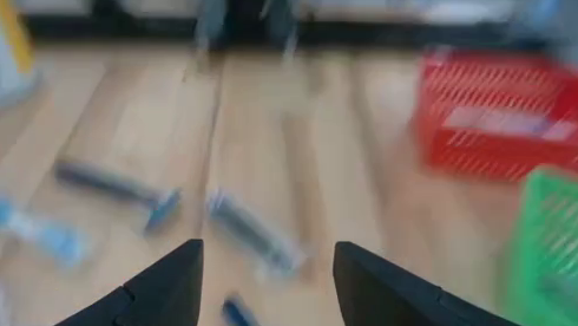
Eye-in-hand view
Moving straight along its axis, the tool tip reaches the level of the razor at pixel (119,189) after 7.3 inches.
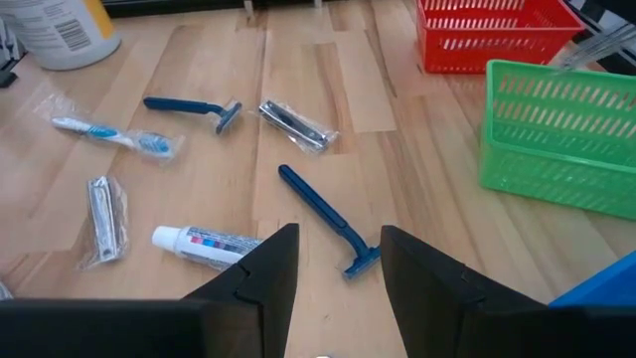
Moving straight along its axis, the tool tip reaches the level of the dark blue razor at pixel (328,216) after 4.7 inches.
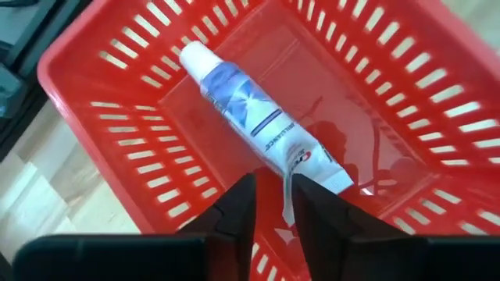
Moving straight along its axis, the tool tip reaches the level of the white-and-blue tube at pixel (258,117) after 0.3 inches.
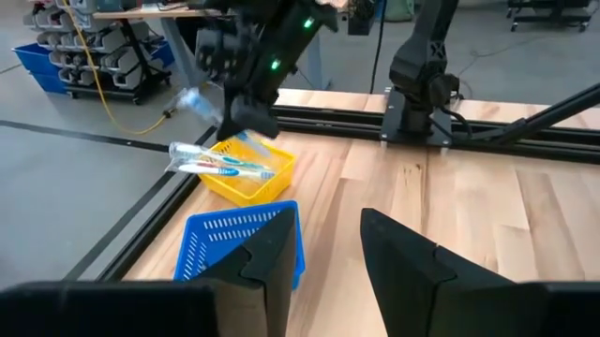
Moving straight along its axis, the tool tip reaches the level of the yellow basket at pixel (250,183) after 14.2 inches.
